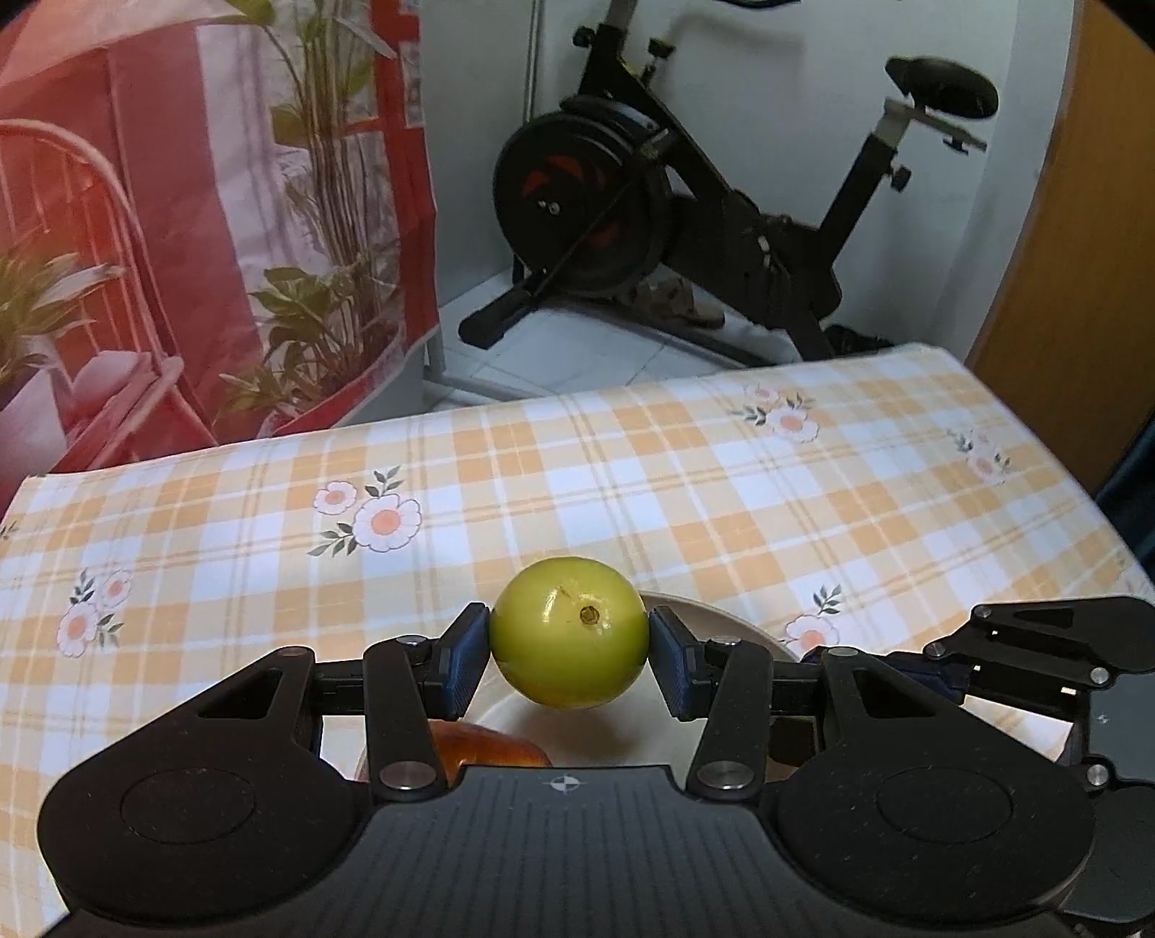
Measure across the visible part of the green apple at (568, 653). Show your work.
Actual size ≈ 4.1 cm
Edges: (568, 557), (568, 708)
Apparent size = 708 − 557 = 151 px
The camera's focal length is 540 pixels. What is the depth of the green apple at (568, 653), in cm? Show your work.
Depth = focal length × actual size / apparent size = 540 × 4.1 / 151 = 14.7 cm
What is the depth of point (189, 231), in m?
0.413
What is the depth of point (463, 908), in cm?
3.9
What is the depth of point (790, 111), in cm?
93.1
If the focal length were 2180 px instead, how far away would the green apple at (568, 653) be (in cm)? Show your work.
Depth = focal length × actual size / apparent size = 2180 × 4.1 / 151 = 59.2 cm
